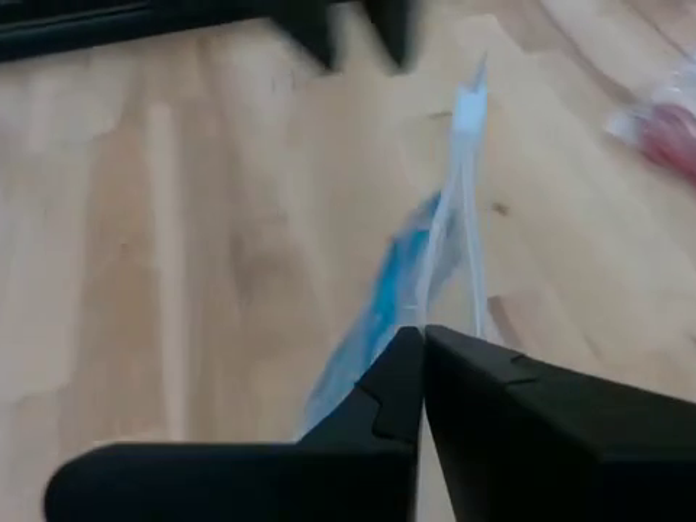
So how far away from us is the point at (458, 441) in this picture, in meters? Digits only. 0.076
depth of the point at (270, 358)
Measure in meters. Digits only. 0.252
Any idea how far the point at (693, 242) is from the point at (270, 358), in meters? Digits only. 0.264
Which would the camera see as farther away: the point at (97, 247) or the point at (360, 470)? point at (97, 247)
